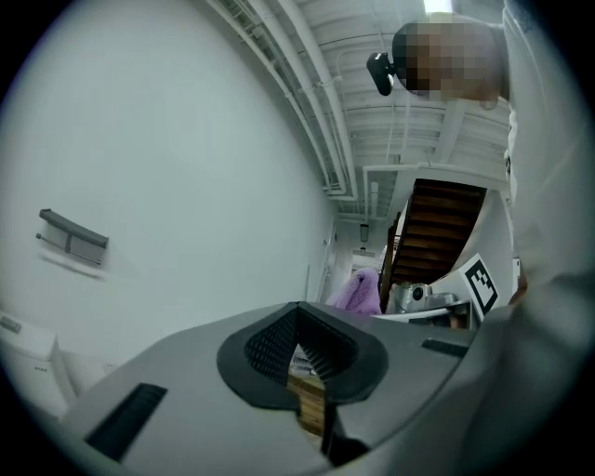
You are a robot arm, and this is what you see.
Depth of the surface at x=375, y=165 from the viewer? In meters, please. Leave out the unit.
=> 1.38
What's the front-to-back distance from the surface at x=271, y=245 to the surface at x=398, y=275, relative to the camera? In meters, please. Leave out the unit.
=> 1.41
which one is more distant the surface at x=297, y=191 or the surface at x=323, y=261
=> surface at x=323, y=261
